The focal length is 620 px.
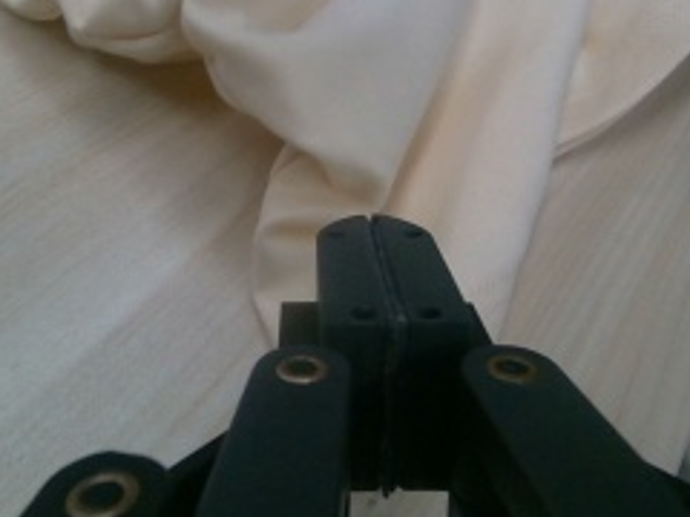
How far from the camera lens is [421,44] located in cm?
14.8

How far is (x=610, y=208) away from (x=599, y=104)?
0.039m

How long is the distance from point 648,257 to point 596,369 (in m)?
0.040

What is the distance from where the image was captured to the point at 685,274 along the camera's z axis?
0.169 meters

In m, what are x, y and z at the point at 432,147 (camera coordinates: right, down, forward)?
(0.021, -0.027, 0.154)

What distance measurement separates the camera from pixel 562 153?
178mm

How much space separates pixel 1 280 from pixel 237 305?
0.047 metres

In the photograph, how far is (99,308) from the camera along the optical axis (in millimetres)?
121

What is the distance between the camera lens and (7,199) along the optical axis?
0.414 feet

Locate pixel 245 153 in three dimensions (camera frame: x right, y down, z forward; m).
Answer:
(-0.024, -0.026, 0.149)

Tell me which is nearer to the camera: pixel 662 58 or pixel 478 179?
pixel 478 179

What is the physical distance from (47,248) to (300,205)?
0.173ft

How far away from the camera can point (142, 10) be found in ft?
0.438

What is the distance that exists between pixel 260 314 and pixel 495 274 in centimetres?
5.1

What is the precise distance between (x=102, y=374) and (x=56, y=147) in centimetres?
5.5

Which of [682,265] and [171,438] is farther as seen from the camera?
[682,265]

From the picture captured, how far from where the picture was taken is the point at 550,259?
6.22 inches

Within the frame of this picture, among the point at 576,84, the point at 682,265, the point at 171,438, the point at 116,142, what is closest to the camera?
the point at 171,438

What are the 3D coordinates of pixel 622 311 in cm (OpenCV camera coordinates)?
(6.7, 1.3, 15.6)

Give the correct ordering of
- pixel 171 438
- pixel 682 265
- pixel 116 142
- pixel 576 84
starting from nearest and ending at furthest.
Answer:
pixel 171 438
pixel 116 142
pixel 682 265
pixel 576 84

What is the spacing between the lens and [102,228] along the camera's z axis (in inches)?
5.09

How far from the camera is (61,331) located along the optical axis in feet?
0.382
